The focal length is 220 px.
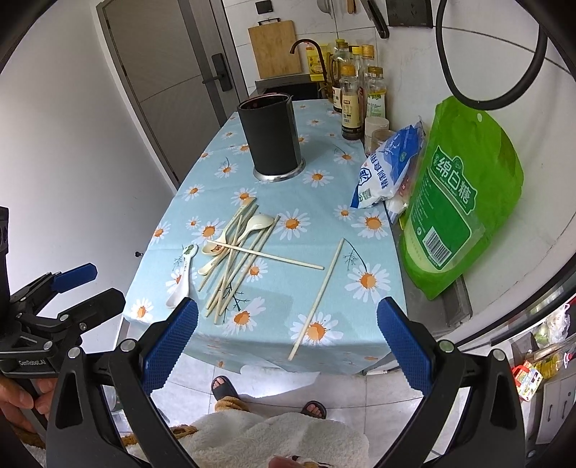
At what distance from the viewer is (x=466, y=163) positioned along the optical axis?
0.15 m

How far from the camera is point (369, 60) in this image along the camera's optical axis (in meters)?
0.36

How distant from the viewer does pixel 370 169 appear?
1.209 ft

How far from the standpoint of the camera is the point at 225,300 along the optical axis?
30.5 centimetres

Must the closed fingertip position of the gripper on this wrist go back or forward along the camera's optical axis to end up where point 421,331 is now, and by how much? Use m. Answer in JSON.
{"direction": "back", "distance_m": 0.056}

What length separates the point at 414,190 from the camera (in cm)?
27.4

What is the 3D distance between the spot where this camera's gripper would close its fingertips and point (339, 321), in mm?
160

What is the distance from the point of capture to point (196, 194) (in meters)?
0.48

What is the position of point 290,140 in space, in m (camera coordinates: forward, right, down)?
(0.403, 0.010, -0.192)

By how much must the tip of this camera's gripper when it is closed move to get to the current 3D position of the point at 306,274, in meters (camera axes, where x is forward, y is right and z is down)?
(0.179, 0.029, 0.014)

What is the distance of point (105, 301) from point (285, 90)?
52.64 inches

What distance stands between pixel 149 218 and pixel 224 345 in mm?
1704

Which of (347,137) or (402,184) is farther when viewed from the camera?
(347,137)

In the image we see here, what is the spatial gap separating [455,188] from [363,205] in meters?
0.19

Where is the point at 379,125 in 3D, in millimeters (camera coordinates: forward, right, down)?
(374, 189, -229)

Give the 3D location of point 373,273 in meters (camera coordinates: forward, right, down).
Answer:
(0.289, 0.123, 0.048)

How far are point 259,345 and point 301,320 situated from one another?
0.07 metres

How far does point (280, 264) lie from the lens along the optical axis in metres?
0.33

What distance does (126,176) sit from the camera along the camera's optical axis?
1314 millimetres

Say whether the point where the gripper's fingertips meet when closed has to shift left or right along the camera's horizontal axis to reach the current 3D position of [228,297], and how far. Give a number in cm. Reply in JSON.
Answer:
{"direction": "left", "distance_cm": 8.2}

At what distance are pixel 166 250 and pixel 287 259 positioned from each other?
0.25m

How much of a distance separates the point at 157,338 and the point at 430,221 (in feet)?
0.90

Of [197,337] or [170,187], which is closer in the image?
[197,337]

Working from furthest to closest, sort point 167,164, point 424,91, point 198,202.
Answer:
point 167,164
point 198,202
point 424,91

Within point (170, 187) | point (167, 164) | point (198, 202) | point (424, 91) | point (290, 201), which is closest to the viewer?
point (424, 91)

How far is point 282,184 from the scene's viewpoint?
1.458ft

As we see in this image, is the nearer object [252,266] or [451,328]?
[451,328]
